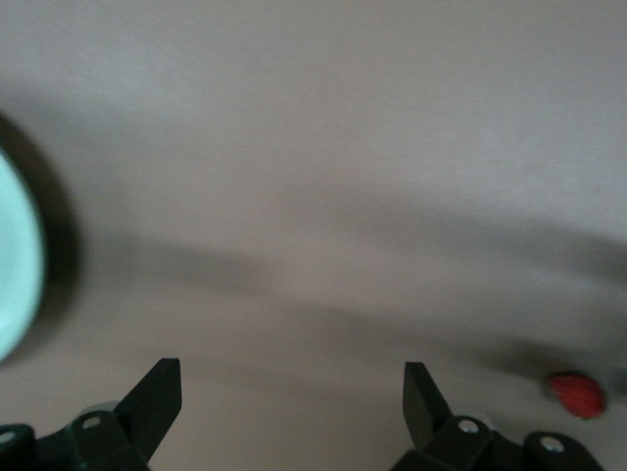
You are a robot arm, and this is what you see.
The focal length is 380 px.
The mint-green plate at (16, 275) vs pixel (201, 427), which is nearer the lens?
mint-green plate at (16, 275)
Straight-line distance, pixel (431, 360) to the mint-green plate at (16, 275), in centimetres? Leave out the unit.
28.8
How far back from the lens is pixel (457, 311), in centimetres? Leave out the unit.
27.4
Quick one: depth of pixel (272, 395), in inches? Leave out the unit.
11.1
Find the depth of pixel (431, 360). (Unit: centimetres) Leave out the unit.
28.2
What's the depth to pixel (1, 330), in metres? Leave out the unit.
0.241
